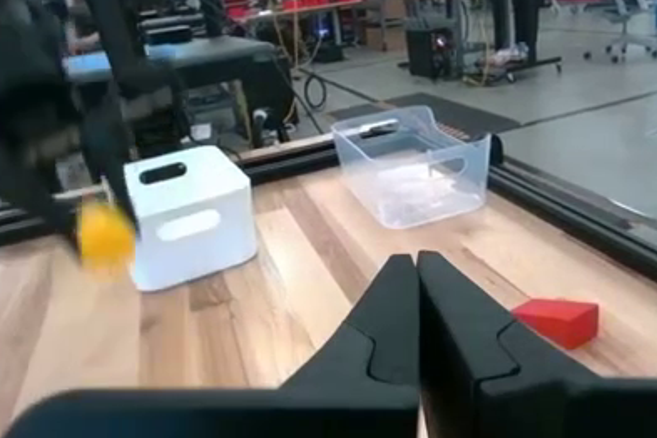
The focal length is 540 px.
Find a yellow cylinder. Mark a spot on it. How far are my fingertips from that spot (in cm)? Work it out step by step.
Where the fingertips would meet: at (409, 278), depth ≈ 10.9 cm
Yellow cylinder: at (106, 234), depth ≈ 31.3 cm
Ahead = object depth − fingertip depth = 31.3 − 10.9 = 20.4 cm
Right of the fingertips ≈ -15.7 cm
Down from the fingertips ≈ 0.9 cm
Straight-line distance = √(ahead² + right² + down²) = √(20.4² + (-15.7)² + 0.9²) = 25.8 cm
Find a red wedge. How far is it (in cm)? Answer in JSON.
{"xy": [557, 320], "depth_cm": 37.7}
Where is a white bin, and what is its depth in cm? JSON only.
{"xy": [191, 216], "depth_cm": 50.8}
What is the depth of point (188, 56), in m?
1.152
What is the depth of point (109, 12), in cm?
62.0
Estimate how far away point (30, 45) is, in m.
0.306
